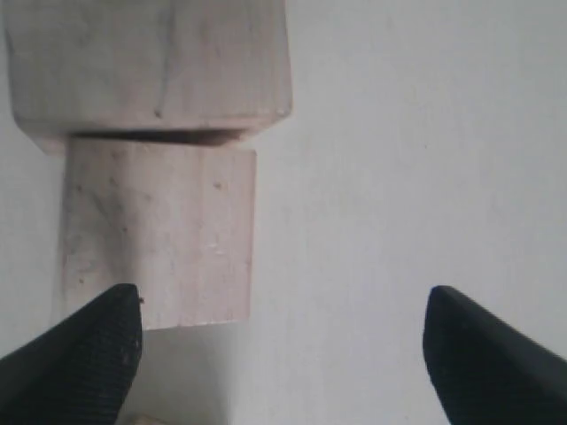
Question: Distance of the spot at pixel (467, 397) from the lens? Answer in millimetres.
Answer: 97 mm.

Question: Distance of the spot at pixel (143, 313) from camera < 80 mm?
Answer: No.

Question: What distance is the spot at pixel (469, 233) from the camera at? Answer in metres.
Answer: 0.261 m.

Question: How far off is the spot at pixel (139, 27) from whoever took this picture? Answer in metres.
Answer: 0.121 m.

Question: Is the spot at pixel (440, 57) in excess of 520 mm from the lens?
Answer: No.

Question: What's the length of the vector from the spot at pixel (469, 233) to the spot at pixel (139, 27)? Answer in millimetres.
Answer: 216 mm.

